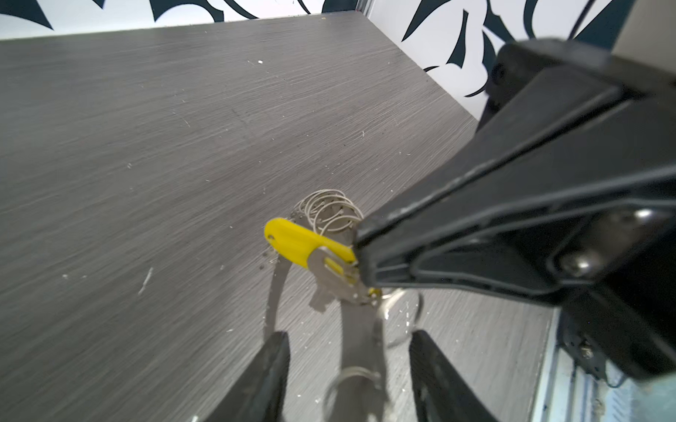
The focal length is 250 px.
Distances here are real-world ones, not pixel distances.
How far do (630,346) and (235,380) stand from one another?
249 millimetres

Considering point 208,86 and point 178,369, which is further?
point 208,86

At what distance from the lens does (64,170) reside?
0.254 m

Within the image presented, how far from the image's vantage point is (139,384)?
0.201 metres

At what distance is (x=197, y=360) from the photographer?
218 millimetres

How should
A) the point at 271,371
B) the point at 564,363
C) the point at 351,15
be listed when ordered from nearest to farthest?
the point at 271,371 → the point at 564,363 → the point at 351,15

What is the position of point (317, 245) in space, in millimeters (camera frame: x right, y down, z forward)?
(-7, 12, 91)

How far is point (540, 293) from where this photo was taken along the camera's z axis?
0.271ft

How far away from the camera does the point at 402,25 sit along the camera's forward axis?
2.201ft

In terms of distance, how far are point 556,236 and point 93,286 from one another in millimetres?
315

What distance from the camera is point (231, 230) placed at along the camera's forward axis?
27.8 cm

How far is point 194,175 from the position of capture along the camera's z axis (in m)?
0.294

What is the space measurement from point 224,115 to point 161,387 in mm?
294

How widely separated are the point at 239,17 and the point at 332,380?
60.5 centimetres

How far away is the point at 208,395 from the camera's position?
0.210 m

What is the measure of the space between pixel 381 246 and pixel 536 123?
0.052 metres

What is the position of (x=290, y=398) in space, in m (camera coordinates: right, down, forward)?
(-0.041, 0.155, 0.225)

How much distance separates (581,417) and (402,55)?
2.328 feet

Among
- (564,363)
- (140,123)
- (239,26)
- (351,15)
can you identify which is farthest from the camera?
(351,15)

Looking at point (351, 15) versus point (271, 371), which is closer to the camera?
point (271, 371)

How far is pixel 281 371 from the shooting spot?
3.51 inches

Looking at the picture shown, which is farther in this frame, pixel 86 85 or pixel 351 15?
pixel 351 15

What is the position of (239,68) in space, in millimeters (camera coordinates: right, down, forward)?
(-160, -219, 406)
